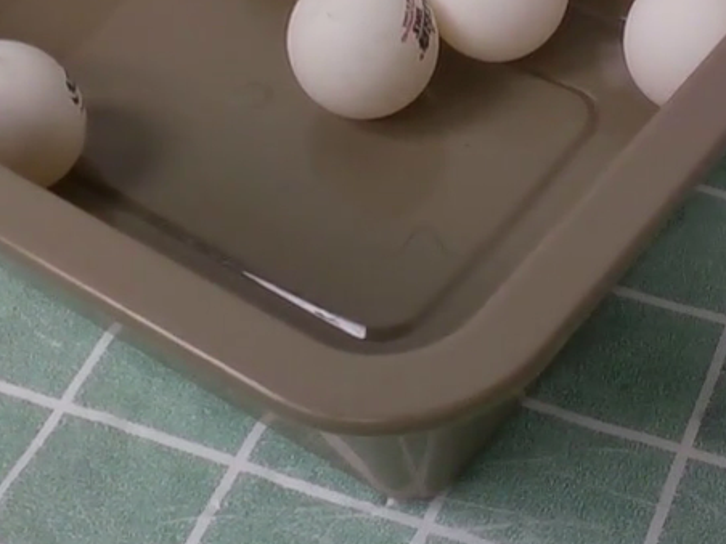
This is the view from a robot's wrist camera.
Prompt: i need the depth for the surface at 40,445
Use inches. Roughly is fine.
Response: 14 in

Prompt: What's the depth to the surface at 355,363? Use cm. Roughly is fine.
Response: 25 cm

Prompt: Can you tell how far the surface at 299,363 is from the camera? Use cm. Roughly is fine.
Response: 25 cm

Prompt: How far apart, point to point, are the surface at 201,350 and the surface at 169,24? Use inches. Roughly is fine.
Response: 9 in

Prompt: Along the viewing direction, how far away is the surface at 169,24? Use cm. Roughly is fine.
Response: 46 cm

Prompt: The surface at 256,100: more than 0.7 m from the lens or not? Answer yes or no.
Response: no

